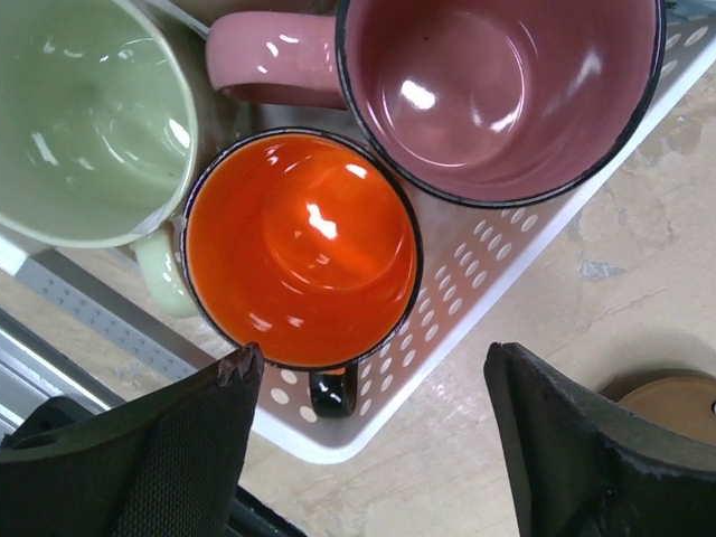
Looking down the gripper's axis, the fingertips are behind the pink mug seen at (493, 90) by 14 centimetres.
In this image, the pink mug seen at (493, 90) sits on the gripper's right.
